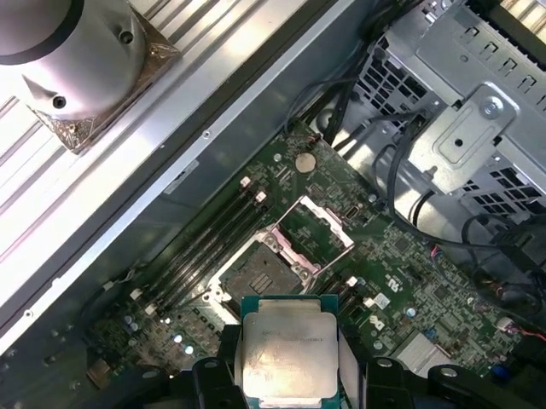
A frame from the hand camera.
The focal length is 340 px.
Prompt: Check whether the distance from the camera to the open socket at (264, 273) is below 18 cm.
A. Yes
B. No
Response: B.

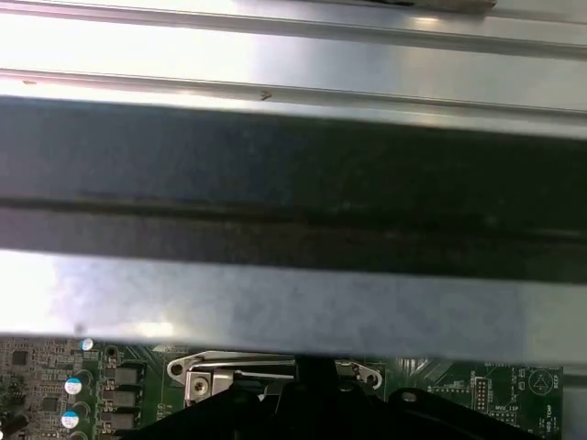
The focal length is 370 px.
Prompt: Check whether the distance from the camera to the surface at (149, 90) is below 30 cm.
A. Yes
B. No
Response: A.

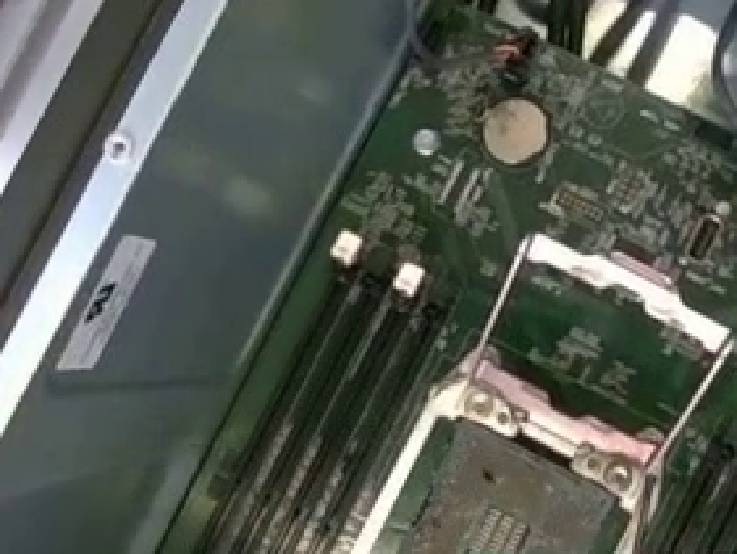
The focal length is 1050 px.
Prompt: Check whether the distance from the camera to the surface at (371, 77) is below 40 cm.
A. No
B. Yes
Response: B.

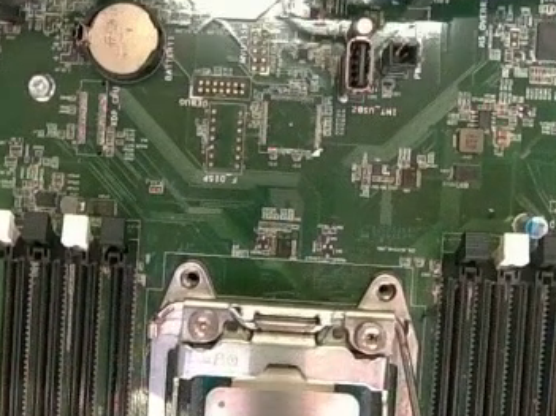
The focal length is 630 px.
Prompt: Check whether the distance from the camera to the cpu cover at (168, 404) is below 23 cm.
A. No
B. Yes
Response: B.

